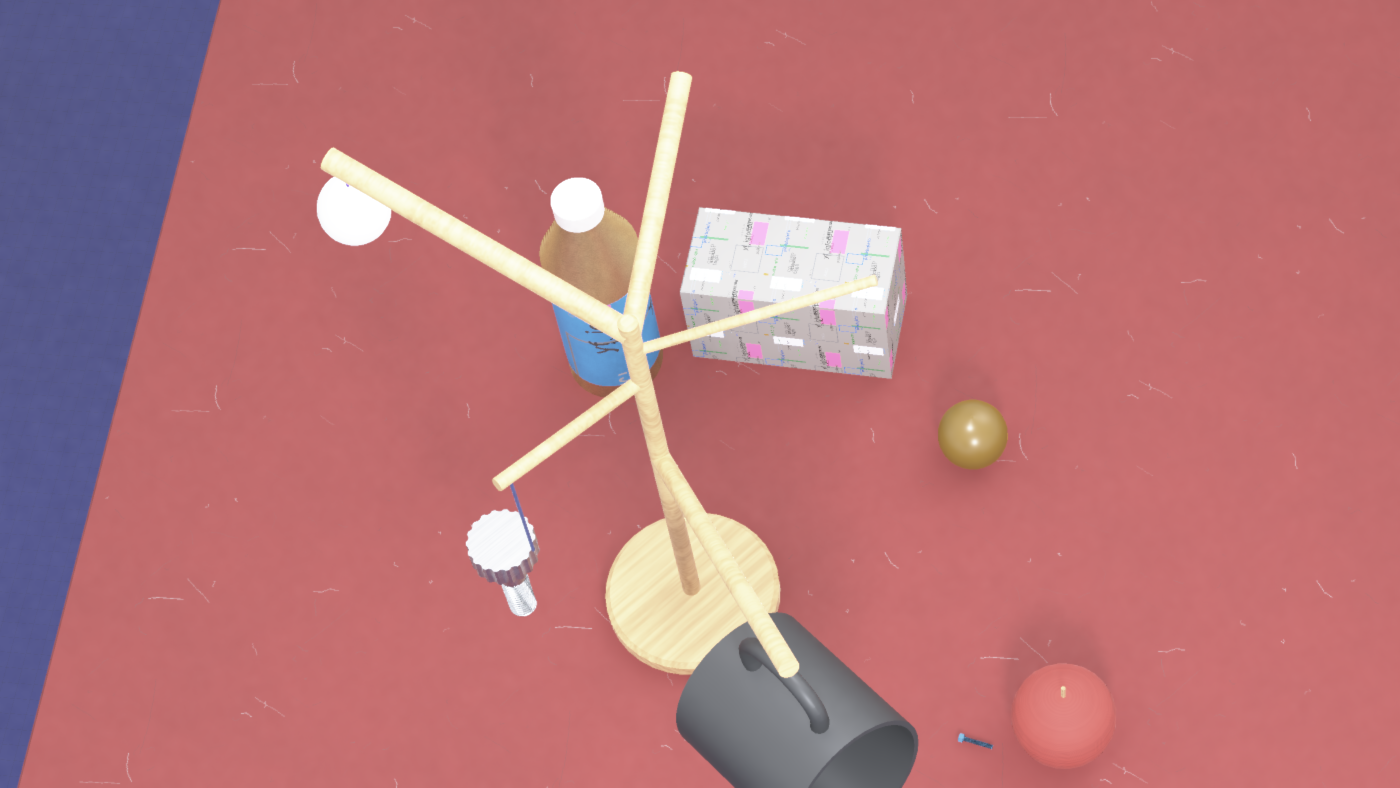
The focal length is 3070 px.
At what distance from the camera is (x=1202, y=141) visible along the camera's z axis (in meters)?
1.994

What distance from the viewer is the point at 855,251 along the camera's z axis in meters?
1.886

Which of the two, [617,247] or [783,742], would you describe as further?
[617,247]

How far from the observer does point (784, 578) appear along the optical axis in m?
1.866

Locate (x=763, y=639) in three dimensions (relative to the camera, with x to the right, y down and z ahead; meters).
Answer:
(0.032, 0.126, 1.572)

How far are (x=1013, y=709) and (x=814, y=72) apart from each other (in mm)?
501

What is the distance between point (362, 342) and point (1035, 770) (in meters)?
0.523

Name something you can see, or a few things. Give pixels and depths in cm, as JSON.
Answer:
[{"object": "bolt", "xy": [505, 556], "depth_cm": 167.8}, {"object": "box", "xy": [788, 268], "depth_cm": 188.5}]

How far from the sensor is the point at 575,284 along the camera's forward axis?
1.834 metres

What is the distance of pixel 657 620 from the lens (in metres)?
1.845

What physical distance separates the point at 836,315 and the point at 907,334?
8.5cm

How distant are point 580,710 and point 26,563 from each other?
120.6 cm

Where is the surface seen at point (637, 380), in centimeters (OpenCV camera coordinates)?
(-3.3, -0.7, 163.3)

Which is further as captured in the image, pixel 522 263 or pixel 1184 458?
pixel 1184 458

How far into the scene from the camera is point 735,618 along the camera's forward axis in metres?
1.840

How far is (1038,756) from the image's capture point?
1.757 meters

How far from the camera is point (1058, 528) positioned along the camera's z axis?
186.3cm
